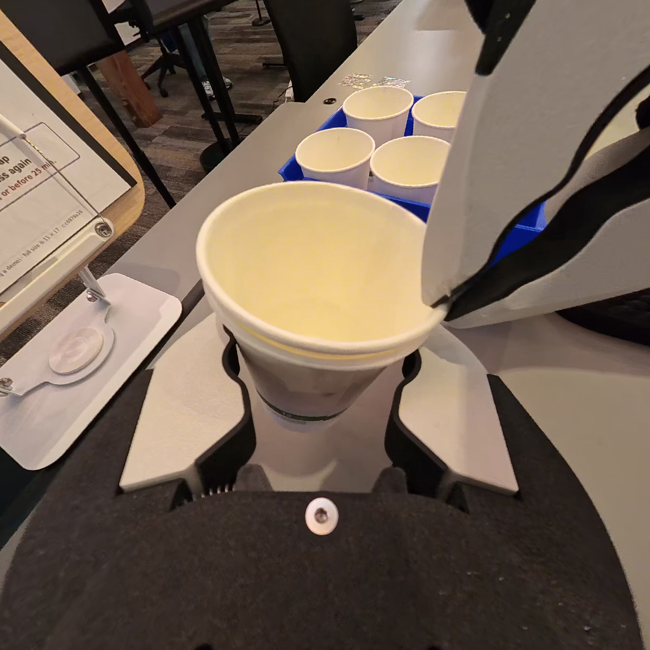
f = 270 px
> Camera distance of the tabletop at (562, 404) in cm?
Around 25.1 cm.
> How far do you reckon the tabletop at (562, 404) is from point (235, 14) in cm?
Around 573.4 cm.
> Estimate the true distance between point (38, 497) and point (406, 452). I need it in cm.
Around 37.5 cm.
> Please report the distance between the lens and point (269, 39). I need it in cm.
Around 308.3 cm.
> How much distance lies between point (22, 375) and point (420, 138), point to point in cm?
Around 53.4 cm.
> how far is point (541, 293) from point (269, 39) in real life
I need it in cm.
Around 446.0 cm.
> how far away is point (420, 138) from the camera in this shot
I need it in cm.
Around 29.5 cm.
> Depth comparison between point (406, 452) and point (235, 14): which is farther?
Point (235, 14).
